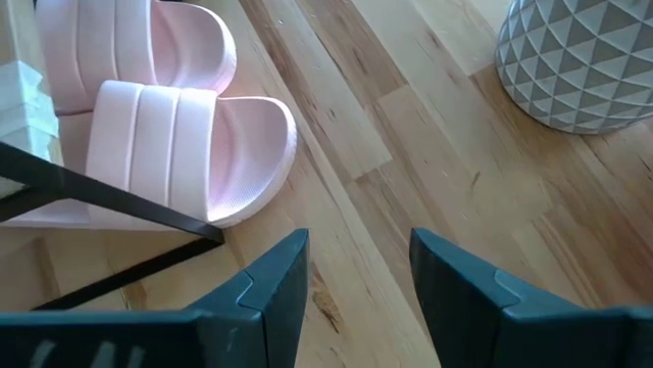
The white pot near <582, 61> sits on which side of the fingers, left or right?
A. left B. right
B.
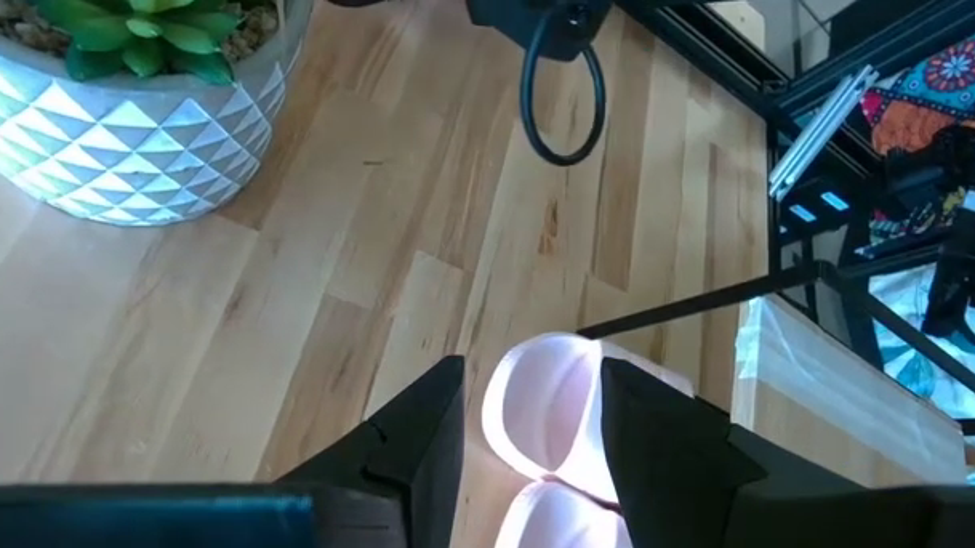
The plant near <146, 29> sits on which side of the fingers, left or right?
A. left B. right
A.
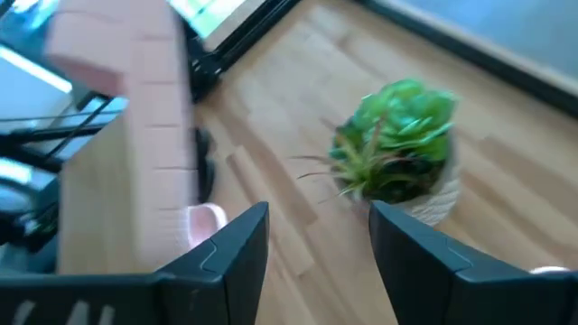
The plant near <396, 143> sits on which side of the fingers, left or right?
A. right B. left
A.
